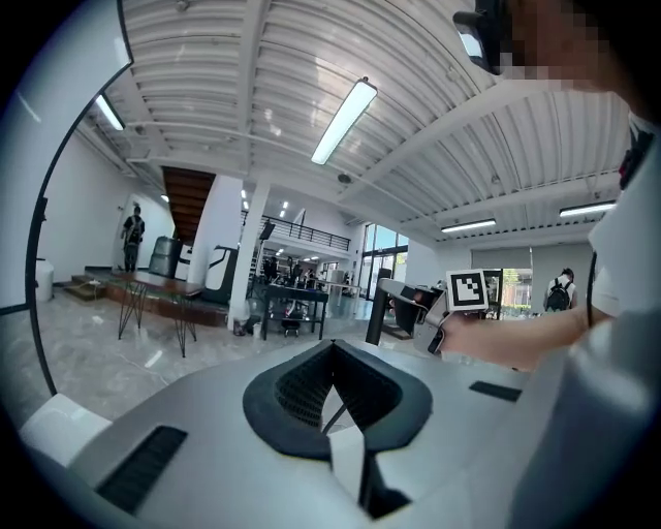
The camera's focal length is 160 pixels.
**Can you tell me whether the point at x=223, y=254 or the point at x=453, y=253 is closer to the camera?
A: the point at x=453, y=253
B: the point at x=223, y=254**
B

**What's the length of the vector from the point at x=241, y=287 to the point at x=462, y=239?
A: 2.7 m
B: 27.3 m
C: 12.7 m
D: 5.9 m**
D

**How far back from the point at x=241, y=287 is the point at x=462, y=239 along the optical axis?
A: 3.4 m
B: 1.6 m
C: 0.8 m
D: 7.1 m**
B

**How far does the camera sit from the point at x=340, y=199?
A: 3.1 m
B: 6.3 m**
A

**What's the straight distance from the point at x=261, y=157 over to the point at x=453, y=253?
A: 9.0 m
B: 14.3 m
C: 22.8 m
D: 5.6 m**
D

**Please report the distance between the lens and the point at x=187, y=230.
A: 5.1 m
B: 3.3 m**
B

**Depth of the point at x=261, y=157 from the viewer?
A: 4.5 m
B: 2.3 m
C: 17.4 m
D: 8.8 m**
B

